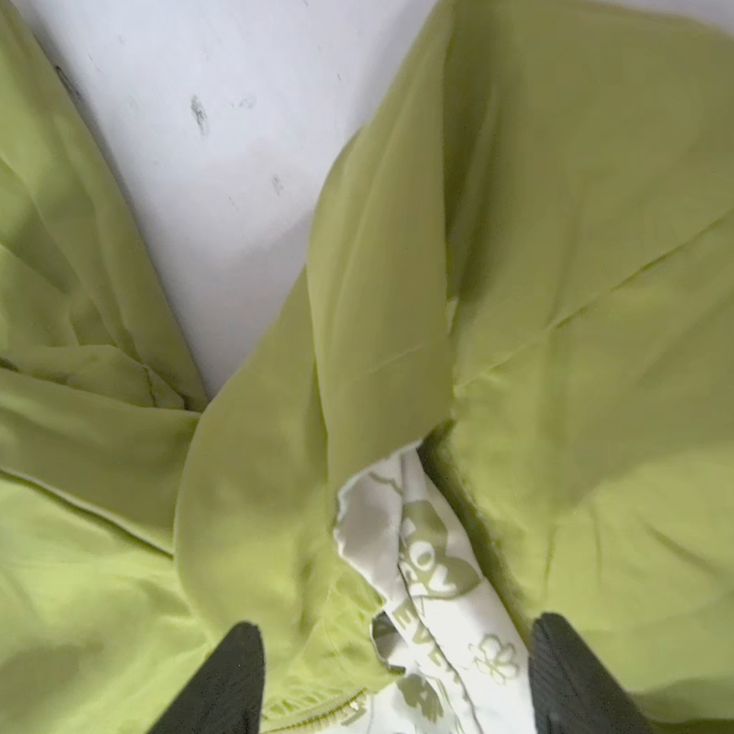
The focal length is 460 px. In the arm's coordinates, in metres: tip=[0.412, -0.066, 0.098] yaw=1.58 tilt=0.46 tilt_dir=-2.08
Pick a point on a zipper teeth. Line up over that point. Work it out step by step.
Zipper teeth: at (345, 710)
Going straight down, the gripper lands at: (418, 528)
Error right in the picture ≈ -0.030 m
Error up in the picture ≈ -0.085 m
Picture right, in the arm's axes = (cos(yaw), sin(yaw)) = (cos(1.58), sin(1.58)) = (-0.009, 1.000)
Picture up, in the arm's axes = (-sin(yaw), cos(yaw)) = (-1.000, -0.009)
Move = error right × picture right + error up × picture up = -0.030 × (-0.009, 1.000) + (-0.085) × (-1.000, -0.009) = (0.085, -0.029) m
Goal = tip + move = (0.412, -0.066) + (0.085, -0.029) = (0.497, -0.095) m
Length of the move = √(0.085² + (-0.029)²) = 0.090 m
Lined up already (within 0.02 m)? 0.090 ≥ 0.02, so no
